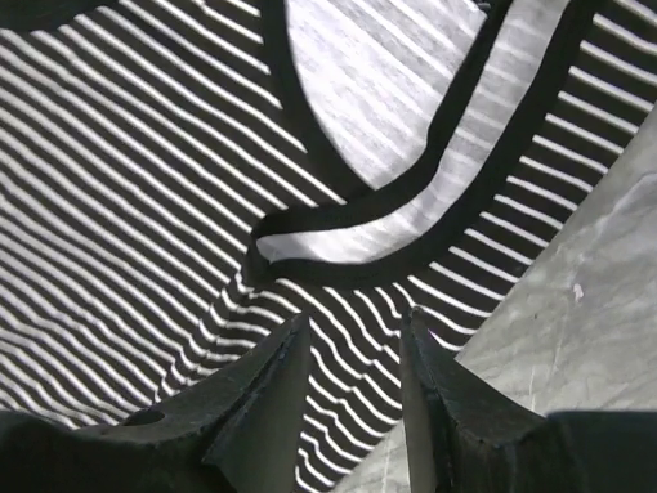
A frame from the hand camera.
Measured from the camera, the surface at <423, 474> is 9 cm away.
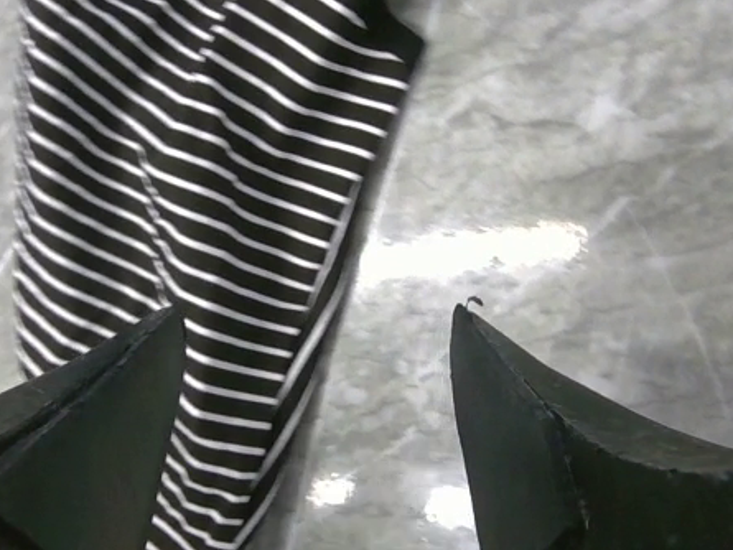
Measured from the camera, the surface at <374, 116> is 24 cm away.
